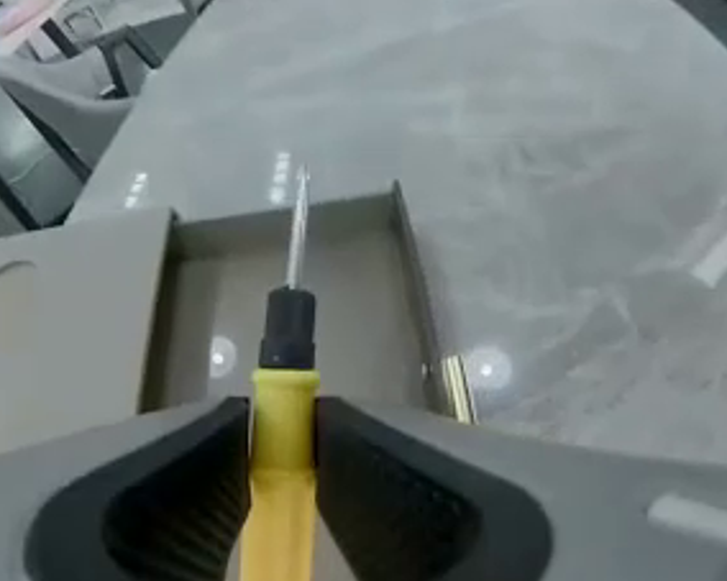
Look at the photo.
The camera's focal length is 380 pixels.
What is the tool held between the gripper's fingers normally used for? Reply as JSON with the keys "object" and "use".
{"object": "screwdriver", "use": "tightening and loosening screws"}
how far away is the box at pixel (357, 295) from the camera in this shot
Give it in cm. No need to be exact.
About 23 cm.
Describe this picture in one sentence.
A gripper with black fingers holds a yellow-handled screwdriver upright in view, in front of an open grey box on a shiny grey table, with chairs at the upper left.
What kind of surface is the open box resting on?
A glossy grey marble-look tabletop
